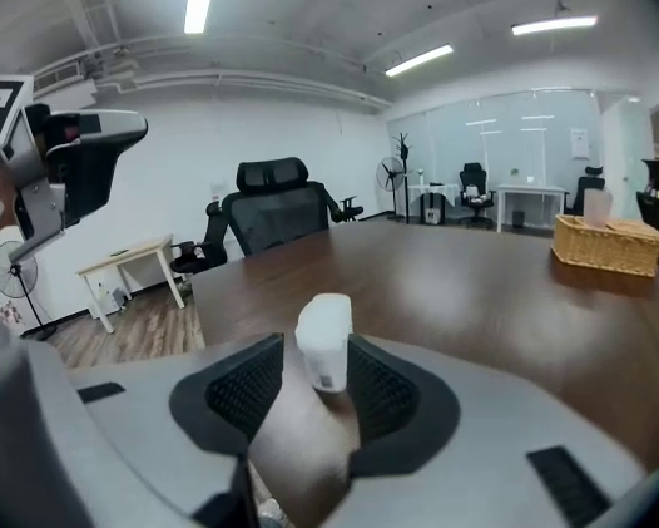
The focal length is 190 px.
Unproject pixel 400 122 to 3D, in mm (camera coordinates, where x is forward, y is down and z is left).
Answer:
(3430, -3092, -1650)

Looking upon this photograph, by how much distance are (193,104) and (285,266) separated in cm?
309.2

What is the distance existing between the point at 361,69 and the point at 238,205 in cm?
428.8

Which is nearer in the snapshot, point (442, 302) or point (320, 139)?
point (442, 302)

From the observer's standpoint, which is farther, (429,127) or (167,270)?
(429,127)

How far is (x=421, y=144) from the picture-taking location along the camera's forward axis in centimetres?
333.2

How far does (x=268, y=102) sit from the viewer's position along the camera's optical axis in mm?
2328

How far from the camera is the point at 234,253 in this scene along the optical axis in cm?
248.2

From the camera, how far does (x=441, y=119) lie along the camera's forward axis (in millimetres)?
2801

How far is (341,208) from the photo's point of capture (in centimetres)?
362.1

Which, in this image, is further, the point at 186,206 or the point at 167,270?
the point at 186,206

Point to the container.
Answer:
(323,343)

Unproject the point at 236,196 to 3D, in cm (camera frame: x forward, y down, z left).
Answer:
(74.4, -29.7, 41.4)

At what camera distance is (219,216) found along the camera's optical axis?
1.926m

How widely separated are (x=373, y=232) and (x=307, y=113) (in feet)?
10.919

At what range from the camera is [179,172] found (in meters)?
1.934

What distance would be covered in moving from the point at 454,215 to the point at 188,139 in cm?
469.7

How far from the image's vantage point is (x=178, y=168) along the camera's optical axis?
6.254 ft
